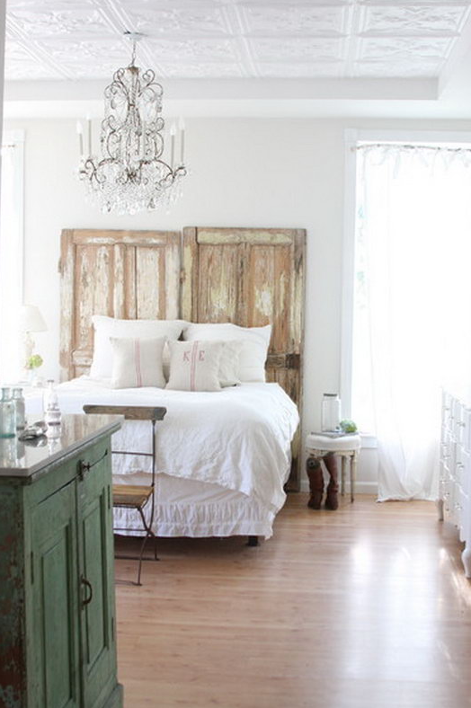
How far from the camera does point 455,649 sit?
131 inches

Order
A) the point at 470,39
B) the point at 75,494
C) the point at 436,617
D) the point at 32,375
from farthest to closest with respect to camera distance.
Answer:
the point at 32,375 → the point at 470,39 → the point at 436,617 → the point at 75,494

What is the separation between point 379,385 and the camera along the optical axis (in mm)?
6155

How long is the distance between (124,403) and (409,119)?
3.15 metres

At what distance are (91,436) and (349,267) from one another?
13.4ft

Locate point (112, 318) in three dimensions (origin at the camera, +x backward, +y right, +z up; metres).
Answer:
(-6.32, -0.91, 0.26)

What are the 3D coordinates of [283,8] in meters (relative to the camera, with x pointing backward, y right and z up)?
(-4.48, 0.25, 1.82)

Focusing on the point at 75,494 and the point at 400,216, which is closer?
the point at 75,494

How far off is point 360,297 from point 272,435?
219 centimetres

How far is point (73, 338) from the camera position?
21.1 feet

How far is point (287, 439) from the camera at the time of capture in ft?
16.6

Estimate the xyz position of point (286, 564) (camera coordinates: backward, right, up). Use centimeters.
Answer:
(-444, 27, -111)

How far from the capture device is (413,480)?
6.09m

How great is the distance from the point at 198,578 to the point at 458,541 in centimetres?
169

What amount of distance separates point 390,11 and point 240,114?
1849 millimetres

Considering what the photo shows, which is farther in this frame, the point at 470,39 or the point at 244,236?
the point at 244,236

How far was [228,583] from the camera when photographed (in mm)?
4131

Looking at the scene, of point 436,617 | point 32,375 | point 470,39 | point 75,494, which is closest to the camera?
point 75,494

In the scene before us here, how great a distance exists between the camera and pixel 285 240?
6.27m

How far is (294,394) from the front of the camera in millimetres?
6292

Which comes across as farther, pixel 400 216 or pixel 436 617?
pixel 400 216

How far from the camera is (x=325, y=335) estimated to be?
6.31 metres

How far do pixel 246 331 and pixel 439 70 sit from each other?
2.17 metres
